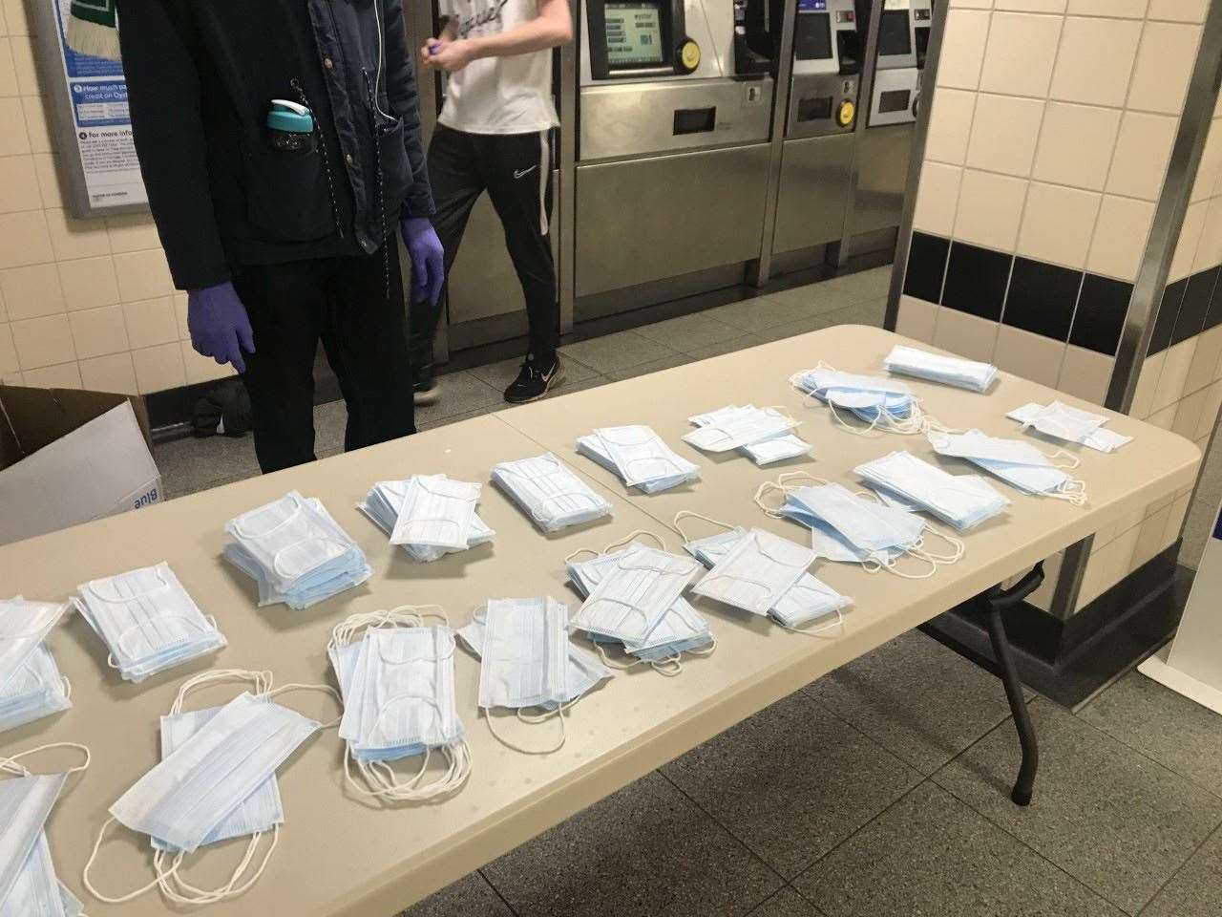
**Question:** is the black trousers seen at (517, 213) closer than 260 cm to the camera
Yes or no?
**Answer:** No

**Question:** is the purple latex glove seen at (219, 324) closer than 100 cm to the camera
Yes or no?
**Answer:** No

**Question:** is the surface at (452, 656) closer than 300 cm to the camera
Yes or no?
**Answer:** Yes

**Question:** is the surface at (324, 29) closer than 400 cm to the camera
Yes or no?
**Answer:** Yes

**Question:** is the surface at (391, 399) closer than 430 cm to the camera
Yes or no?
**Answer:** Yes

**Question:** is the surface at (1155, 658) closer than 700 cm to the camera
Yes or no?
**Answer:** Yes

